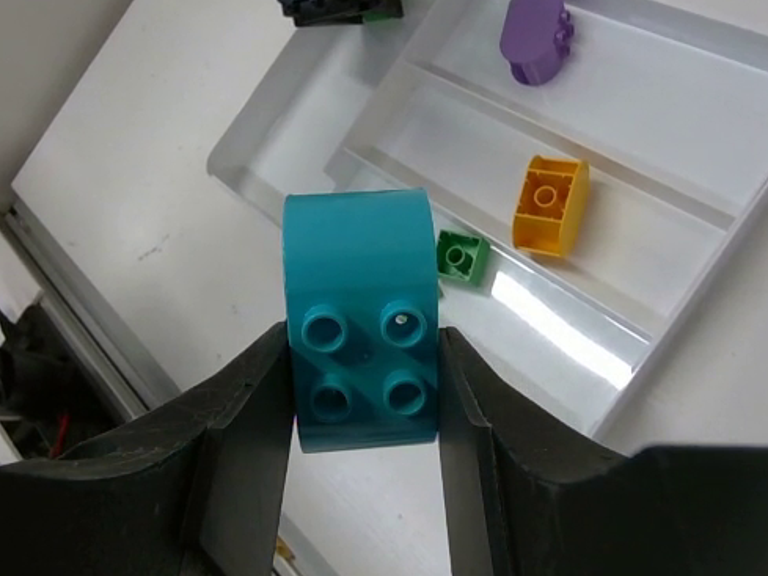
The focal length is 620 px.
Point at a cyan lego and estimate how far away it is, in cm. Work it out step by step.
Position in the image: (357, 248)
Endpoints: (356, 194), (370, 446)
Span in the image = √((370 - 356)² + (446 - 194)²) = 252 px
Real span ≈ 5.6 cm
Distance from the camera = focal length · real span / span in the image = 620 · 5.6 / 252 = 13.8 cm
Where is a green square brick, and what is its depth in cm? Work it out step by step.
Position in the image: (462, 256)
Endpoints: (456, 280), (466, 235)
Span in the image = √((466 - 456)² + (280 - 235)²) = 46 px
Real span ≈ 3.1 cm
Distance from the camera = focal length · real span / span in the image = 620 · 3.1 / 46 = 41.8 cm
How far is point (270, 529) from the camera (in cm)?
11.4
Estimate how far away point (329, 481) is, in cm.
44.0
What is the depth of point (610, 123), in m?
0.416
